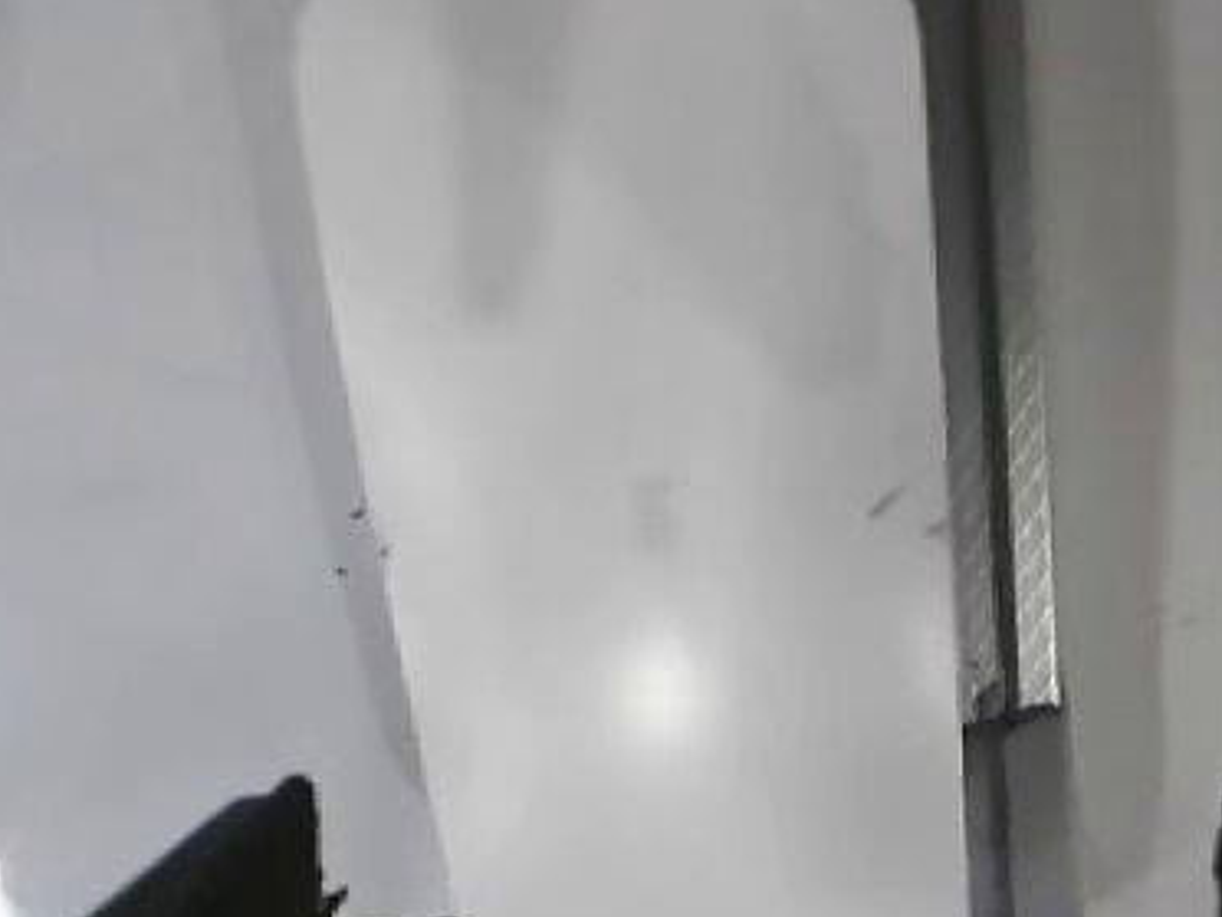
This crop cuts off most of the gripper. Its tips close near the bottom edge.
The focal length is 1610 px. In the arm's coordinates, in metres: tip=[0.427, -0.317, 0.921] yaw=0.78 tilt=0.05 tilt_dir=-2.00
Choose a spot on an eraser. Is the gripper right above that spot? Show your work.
Eraser: pixel (642, 458)
Where the gripper would land: (777, 567)
Offset right in the image ~ -0.015 m
Offset up in the image ~ 0.012 m
Image right, in the arm's axes = (cos(yaw), sin(yaw)) = (cos(0.78), sin(0.78)) = (0.711, 0.703)
Image up, in the arm's axes = (-sin(yaw), cos(yaw)) = (-0.703, 0.711)
Move = offset right * image right + offset up * image up = -0.015 * (0.711, 0.703) + 0.012 * (-0.703, 0.711) = (-0.019, -0.002) m
Target = tip + move = (0.427, -0.317) + (-0.019, -0.002) = (0.408, -0.319) m
Distance to move = sqrt((-0.019)**2 + (-0.002)**2) = 0.019 m
Lined up (within 0.02 m)? 0.019 < 0.02, so yes
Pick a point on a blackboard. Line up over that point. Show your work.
Blackboard: pixel (18, 323)
Where the gripper would land: (777, 567)
Offset right in the image ~ -0.095 m
Offset up in the image ~ 0.015 m
Image right, in the arm's axes = (cos(yaw), sin(yaw)) = (cos(0.78), sin(0.78)) = (0.711, 0.703)
Image up, in the arm's axes = (-sin(yaw), cos(yaw)) = (-0.703, 0.711)
Move = offset right * image right + offset up * image up = -0.095 * (0.711, 0.703) + 0.015 * (-0.703, 0.711) = (-0.078, -0.056) m
Target = tip + move = (0.427, -0.317) + (-0.078, -0.056) = (0.349, -0.373) m
Distance to move = sqrt((-0.078)**2 + (-0.056)**2) = 0.096 m
Lined up before the move (within 0.02 m)? 0.096 >= 0.02, so no
